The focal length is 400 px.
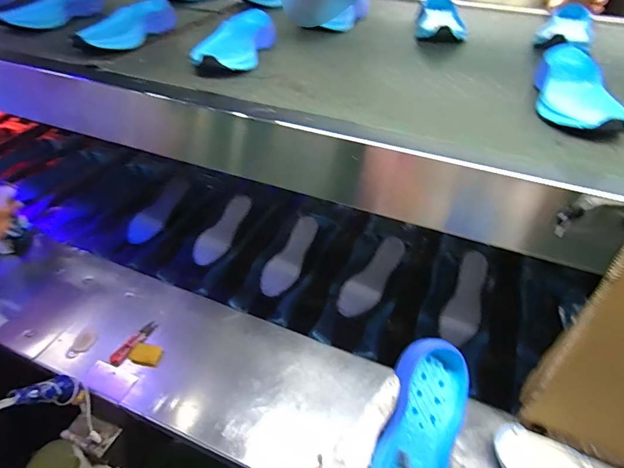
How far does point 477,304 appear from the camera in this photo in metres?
0.842

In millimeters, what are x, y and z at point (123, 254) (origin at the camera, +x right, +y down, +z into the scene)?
(-475, 51, 1025)

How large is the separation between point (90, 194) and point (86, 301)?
48.2cm

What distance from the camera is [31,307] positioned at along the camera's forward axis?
0.814m

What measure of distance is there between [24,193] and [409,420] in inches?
49.24

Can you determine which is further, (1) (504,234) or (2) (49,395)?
(1) (504,234)

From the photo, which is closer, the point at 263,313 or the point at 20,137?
the point at 263,313

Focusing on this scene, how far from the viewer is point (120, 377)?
27.33 inches

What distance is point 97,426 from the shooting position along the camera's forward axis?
2.247 ft

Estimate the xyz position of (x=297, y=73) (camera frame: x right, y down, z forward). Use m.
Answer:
(-0.022, -0.253, 0.635)

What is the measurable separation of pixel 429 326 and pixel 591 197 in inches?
19.71

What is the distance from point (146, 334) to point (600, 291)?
2.342 feet

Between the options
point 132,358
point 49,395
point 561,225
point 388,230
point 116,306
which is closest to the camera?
point 561,225

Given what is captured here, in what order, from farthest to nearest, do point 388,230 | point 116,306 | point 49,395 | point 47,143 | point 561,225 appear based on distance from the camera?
point 47,143, point 388,230, point 116,306, point 49,395, point 561,225

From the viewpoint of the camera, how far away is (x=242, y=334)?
763 mm

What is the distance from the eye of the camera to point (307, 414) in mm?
660

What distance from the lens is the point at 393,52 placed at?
0.715m

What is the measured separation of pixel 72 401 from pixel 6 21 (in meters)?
0.703

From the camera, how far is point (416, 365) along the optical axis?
1.451 ft

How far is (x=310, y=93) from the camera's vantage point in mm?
582

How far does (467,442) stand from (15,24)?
3.565 ft

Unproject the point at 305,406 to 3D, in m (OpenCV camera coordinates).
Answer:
(-0.011, 0.284, 0.664)

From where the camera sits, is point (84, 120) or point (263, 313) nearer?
point (84, 120)
